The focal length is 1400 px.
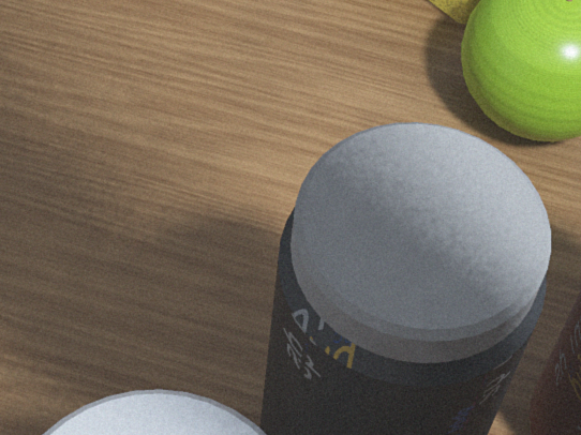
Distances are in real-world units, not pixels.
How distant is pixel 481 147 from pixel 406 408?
67 mm

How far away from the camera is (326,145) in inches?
20.76

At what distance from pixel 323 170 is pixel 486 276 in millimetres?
47

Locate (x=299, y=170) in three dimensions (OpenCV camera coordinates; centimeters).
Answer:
(0.3, -1.7, 52.0)

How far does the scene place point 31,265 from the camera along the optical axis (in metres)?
0.49

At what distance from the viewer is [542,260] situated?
0.33 metres

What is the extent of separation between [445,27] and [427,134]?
221mm

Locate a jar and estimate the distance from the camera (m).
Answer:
(401, 311), 0.322 m

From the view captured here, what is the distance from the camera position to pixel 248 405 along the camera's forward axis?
0.47 m

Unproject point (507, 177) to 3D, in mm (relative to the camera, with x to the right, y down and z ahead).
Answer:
(53, -10, 345)

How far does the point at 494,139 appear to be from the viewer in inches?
21.00

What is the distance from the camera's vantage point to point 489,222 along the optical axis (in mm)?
337

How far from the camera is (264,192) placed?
1.686ft

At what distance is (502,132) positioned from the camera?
1.757 feet
